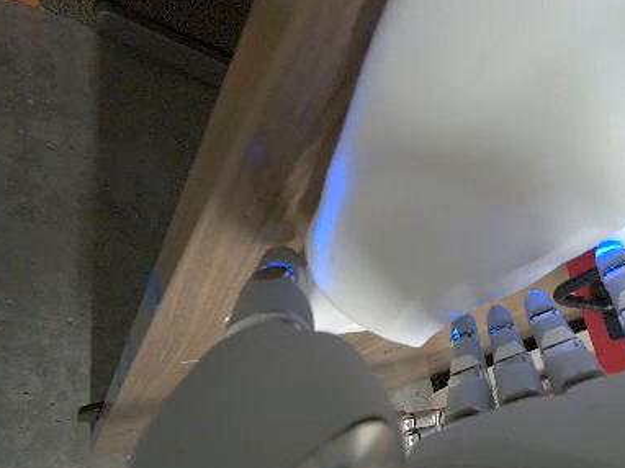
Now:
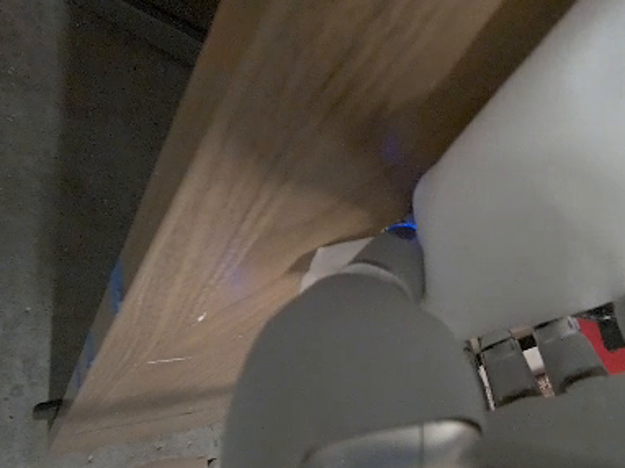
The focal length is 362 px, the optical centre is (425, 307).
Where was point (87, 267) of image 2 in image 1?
[121, 279]
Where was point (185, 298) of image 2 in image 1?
[213, 300]
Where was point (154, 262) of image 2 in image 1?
[186, 268]
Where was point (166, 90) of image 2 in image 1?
[188, 109]
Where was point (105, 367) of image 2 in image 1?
[143, 367]
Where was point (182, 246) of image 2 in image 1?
[210, 252]
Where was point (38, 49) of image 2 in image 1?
[73, 79]
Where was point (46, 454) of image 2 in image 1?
[89, 454]
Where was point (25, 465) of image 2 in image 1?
[70, 465]
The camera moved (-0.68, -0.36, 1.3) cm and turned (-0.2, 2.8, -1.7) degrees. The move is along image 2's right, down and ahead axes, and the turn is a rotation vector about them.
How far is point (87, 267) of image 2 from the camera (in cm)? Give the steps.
In image 1: (121, 279)
Lens distortion: small
With the camera's turn undone = (121, 279) rotated by (0.2, -2.8, 1.7) degrees = (90, 267)
Parallax in x = 90 - 87 = 3 px, too small to triangulate
Depth ~ 61.1 cm
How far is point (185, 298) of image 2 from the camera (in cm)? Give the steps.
In image 1: (213, 300)
Lens distortion: small
With the camera's turn undone = (213, 300) rotated by (0.2, -2.8, 1.7) degrees = (189, 292)
Parallax in y = 292 - 298 = -6 px, too small to triangulate
Depth ~ 17.1 cm
